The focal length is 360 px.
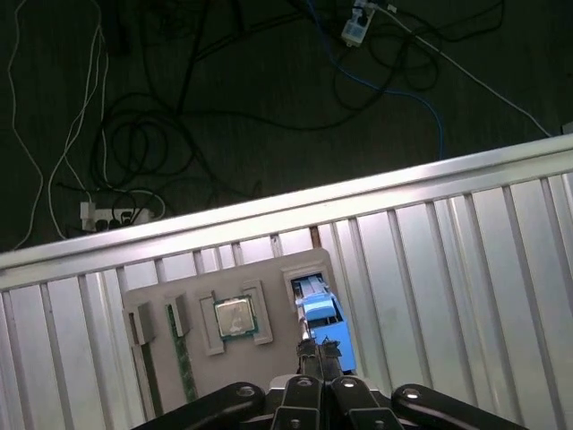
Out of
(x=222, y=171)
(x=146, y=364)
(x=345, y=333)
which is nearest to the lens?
(x=345, y=333)

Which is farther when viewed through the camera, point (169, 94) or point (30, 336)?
point (169, 94)

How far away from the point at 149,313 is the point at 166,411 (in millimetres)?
94

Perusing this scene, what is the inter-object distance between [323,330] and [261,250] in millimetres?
167

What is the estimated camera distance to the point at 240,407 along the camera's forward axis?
0.10 meters

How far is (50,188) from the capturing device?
118.2cm

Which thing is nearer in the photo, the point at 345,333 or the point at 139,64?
the point at 345,333

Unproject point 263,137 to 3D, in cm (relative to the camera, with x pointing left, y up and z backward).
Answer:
(7.5, 26.9, -116.5)

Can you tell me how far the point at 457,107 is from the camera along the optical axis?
3.849 ft

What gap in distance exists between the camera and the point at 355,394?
109mm

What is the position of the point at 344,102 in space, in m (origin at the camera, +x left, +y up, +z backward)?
(-0.191, 0.387, -1.172)

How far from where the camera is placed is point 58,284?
34.8cm

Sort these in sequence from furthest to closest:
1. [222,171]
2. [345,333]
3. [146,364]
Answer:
[222,171] > [146,364] > [345,333]

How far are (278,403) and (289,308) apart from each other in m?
0.23

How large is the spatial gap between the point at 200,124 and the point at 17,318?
92.0 centimetres

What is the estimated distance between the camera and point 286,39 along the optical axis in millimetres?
1175

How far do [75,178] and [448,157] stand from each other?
1.25m

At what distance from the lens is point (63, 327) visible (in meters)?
0.35

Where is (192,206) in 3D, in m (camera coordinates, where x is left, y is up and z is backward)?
(0.309, 0.042, -1.159)

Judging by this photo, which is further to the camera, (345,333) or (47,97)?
(47,97)

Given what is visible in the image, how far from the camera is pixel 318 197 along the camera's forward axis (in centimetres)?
35.0

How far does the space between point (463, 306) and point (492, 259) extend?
2.18 inches

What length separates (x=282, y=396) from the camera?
11.0cm
